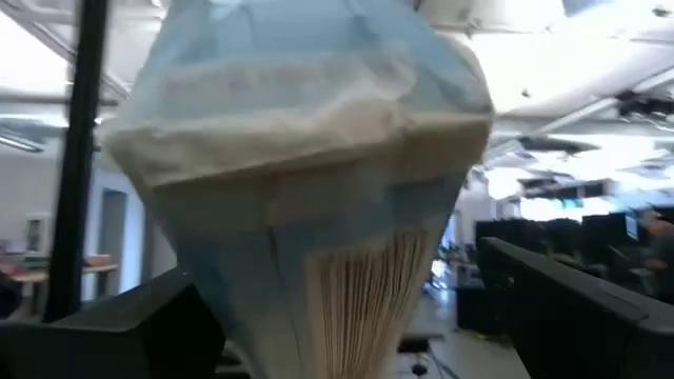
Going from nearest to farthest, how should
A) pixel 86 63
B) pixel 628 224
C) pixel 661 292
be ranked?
1. pixel 86 63
2. pixel 661 292
3. pixel 628 224

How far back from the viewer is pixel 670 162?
4.375 metres

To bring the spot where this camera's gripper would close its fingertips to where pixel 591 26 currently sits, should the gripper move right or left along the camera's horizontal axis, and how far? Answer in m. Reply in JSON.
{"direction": "right", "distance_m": 2.465}

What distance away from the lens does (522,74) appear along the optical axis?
152.89 inches

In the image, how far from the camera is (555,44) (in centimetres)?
347.6

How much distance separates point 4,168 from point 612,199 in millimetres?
7371

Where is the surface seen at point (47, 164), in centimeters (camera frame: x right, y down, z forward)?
(-331.8, -30.5, 387.4)

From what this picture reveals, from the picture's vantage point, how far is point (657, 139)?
4.478 meters

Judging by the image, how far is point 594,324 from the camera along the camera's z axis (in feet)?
0.215

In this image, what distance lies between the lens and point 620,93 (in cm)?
416.9

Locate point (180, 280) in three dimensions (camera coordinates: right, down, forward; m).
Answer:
(-0.034, 0.019, 0.073)

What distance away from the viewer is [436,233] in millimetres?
68

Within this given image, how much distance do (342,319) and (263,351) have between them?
0.74 inches

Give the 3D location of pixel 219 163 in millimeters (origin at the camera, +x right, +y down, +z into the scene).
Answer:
(-19, -4, 54)

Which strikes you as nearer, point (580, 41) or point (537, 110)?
point (580, 41)

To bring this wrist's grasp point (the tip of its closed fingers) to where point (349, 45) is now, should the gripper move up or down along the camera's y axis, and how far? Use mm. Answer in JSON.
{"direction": "up", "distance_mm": 45}

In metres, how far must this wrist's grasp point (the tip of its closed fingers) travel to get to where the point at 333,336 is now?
0.041

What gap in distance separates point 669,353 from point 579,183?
5.663 m

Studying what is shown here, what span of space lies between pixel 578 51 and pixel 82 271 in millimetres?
4532

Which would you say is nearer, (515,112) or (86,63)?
(86,63)

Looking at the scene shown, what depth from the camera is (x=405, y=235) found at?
6.6 cm

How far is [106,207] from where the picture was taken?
4.108 metres

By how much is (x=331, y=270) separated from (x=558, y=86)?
5009mm

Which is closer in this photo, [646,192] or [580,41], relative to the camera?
[580,41]

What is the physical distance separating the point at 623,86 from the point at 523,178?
156.1 cm

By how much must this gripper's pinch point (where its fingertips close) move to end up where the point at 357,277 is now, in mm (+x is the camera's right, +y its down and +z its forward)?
(-6, -2, -42)

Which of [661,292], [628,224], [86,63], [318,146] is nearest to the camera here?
[318,146]
